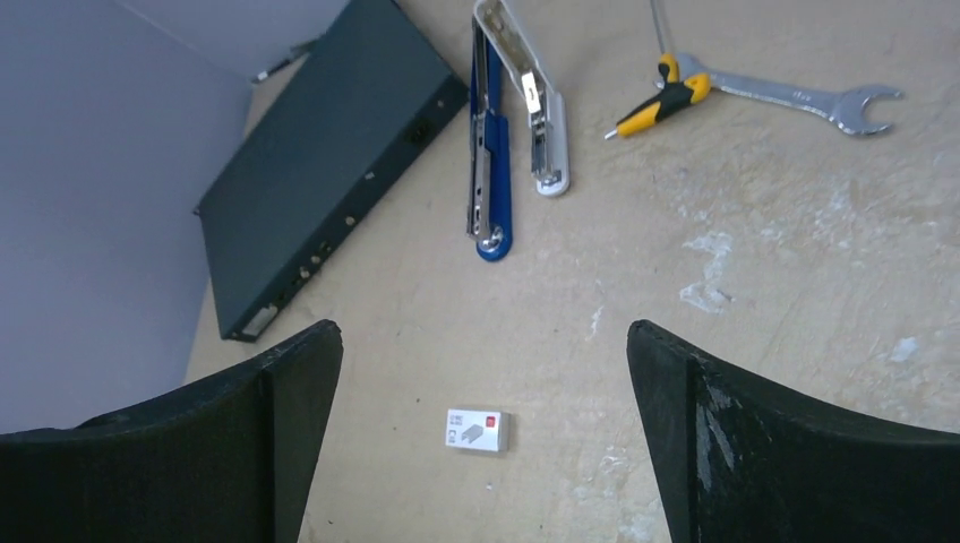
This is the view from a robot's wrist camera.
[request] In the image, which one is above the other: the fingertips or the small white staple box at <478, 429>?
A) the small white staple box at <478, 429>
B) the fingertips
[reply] B) the fingertips
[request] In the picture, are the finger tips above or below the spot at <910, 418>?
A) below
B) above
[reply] B) above
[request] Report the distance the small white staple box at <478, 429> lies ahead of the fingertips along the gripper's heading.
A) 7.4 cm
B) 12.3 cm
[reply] A) 7.4 cm
